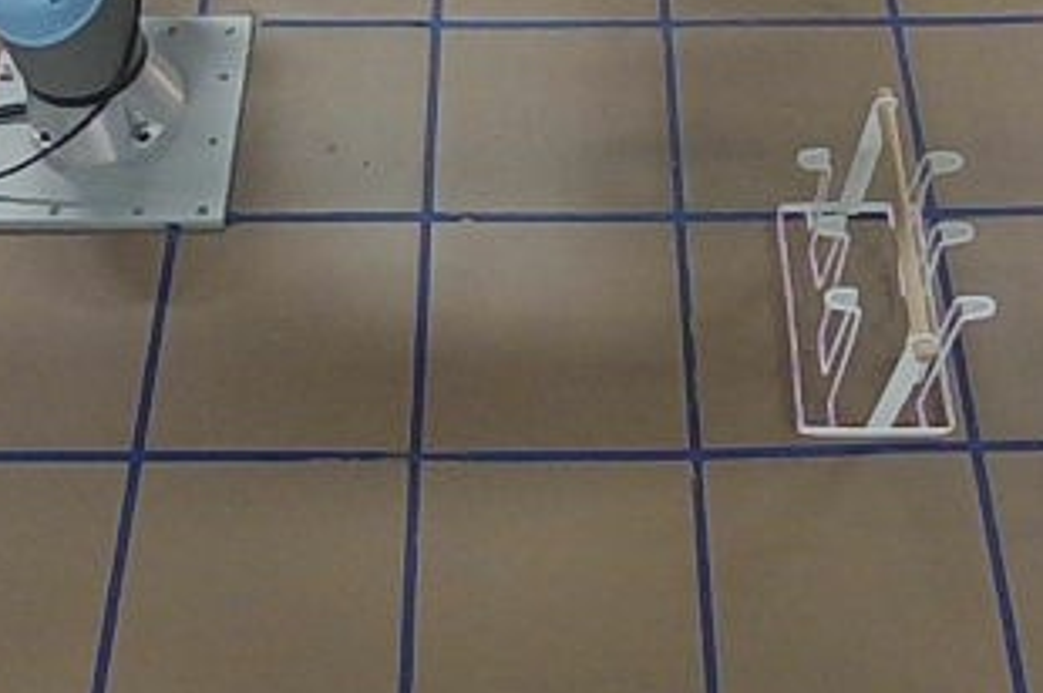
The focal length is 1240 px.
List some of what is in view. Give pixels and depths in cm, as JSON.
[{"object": "white wire cup rack", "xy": [869, 334], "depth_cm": 111.4}]
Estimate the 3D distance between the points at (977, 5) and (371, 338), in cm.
72.5
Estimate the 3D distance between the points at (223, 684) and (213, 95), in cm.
57.3
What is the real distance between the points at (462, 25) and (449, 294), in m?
0.321
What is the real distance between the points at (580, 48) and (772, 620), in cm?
60.6
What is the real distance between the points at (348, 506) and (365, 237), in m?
0.266
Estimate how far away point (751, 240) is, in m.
1.165
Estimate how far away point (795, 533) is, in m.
1.031
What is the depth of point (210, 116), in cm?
122.4
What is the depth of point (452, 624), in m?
0.995
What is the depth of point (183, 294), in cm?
114.4
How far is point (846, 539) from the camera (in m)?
1.025
